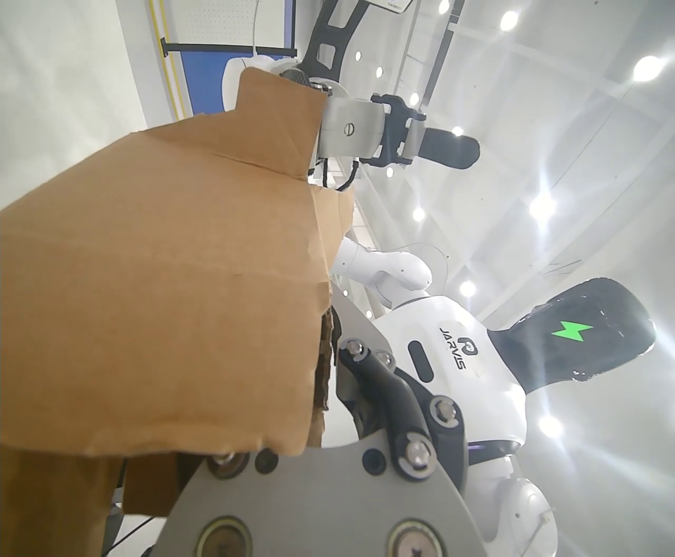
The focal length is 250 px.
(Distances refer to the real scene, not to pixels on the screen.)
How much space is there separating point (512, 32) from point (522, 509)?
5304mm

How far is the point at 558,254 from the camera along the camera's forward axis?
353.7cm

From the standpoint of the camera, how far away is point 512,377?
0.42 metres

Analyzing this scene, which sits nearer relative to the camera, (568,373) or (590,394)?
(568,373)

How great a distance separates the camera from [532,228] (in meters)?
3.74

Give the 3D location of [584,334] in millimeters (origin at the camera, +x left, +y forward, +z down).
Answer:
(-453, 407, 89)

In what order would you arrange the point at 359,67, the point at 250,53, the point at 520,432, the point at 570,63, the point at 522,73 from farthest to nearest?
the point at 359,67 > the point at 522,73 > the point at 570,63 > the point at 250,53 > the point at 520,432

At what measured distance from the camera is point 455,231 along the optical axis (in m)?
4.69

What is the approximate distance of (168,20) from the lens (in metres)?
1.93

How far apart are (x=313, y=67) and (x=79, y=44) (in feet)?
0.99

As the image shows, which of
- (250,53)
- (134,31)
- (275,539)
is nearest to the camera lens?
(275,539)

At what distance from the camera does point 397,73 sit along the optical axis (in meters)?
5.03

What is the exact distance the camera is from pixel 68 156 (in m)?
0.25

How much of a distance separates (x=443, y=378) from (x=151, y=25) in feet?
10.13

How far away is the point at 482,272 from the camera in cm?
434.5

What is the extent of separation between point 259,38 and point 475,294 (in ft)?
15.18

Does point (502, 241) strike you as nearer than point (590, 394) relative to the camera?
No

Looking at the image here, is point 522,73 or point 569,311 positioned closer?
point 569,311

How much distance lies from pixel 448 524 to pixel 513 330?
22.82 inches

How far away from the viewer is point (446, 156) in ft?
0.56

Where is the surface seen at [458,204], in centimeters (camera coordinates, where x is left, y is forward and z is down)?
(-253.1, 463.0, -147.3)

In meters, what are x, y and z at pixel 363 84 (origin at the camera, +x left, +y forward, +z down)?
(-0.971, 5.912, -4.808)

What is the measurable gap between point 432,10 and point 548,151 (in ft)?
10.46
